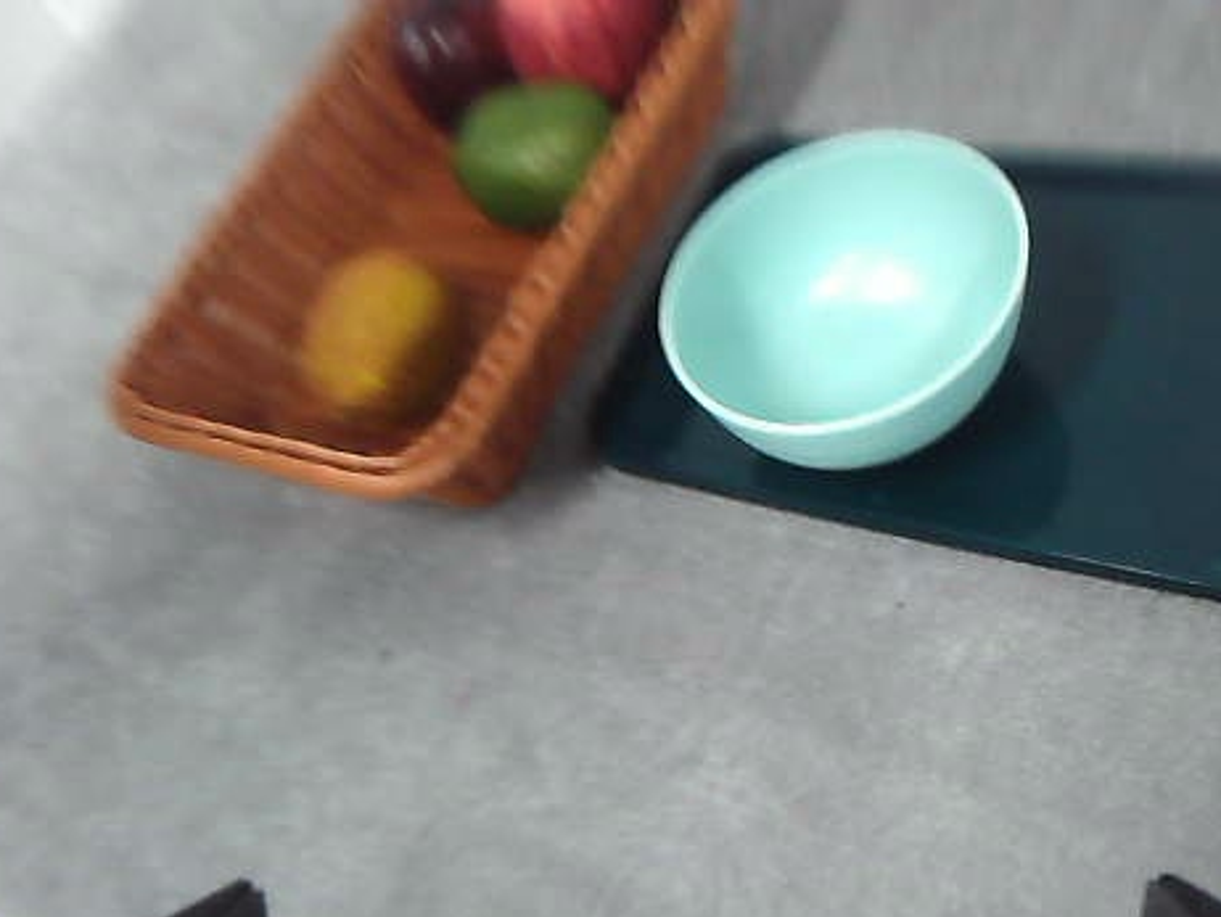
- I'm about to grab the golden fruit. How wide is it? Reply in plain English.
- Measured across, the golden fruit comes to 5.7 centimeters.
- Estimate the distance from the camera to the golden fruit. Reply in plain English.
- The golden fruit sits 45.4 centimeters from the camera.
